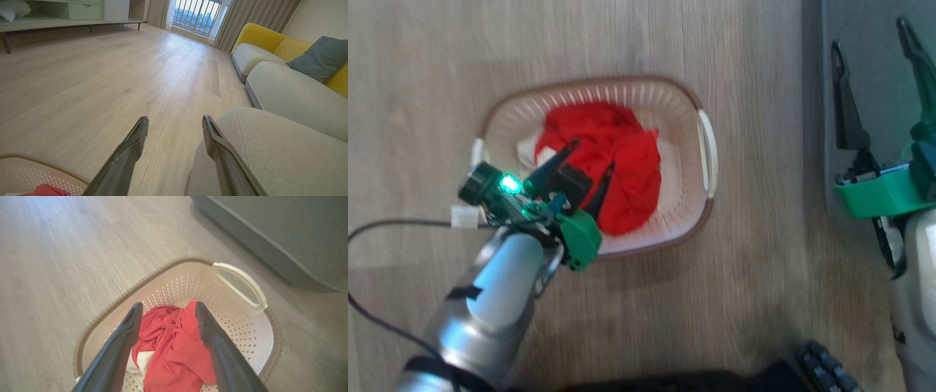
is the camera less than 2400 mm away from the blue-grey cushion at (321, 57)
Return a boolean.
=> true
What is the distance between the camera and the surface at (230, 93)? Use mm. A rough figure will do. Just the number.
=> 1257
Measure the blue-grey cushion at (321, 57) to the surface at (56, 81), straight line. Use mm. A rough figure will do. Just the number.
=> 2003
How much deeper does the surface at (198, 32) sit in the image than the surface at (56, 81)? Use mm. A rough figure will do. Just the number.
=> 2640
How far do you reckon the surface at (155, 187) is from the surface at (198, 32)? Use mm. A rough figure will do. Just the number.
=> 3601
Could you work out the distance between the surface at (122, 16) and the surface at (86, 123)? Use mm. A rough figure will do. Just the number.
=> 1659
